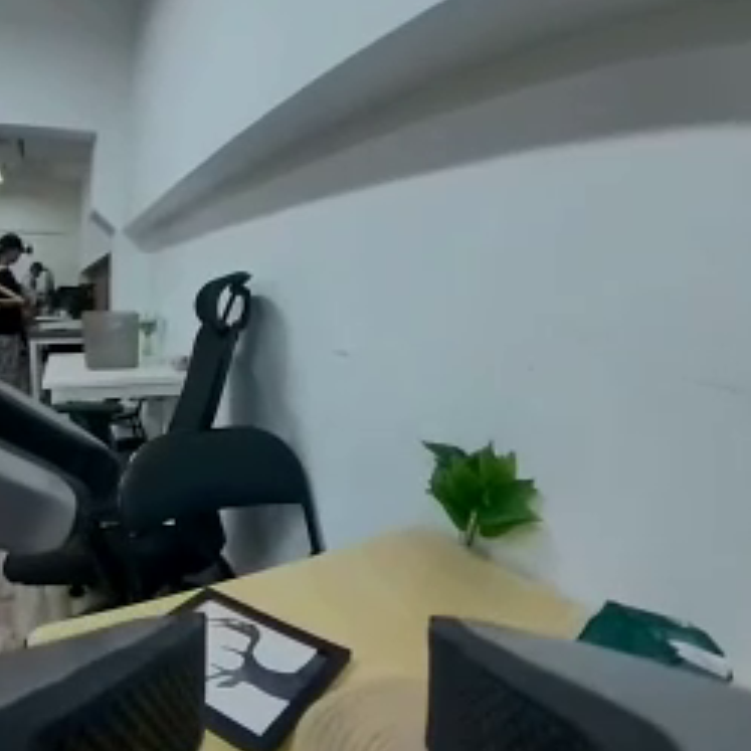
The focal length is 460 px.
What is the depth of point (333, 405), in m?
1.017
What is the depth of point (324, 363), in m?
1.041
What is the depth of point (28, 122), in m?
2.383
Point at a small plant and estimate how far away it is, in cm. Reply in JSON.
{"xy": [478, 493], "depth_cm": 61.6}
